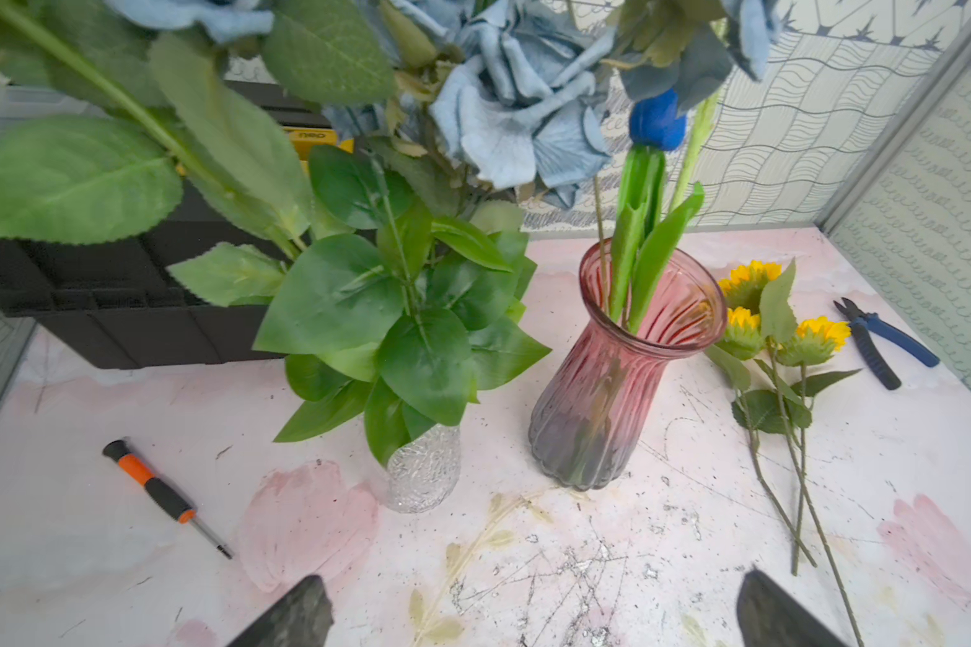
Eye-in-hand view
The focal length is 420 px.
Is the tool tip left of the small orange screwdriver?
1) No
2) Yes

1

In the left-right direction, how far is the pink vase from the fingers?
1) 4.6 centimetres to the right
2) 4.6 centimetres to the left

1

With 10 centimetres more along my pointing direction, would I still be short of the pink vase?
1) No
2) Yes

2

The small orange screwdriver — how far ahead of the fingertips along the approach axis?
1) 19.4 centimetres
2) 28.3 centimetres

1

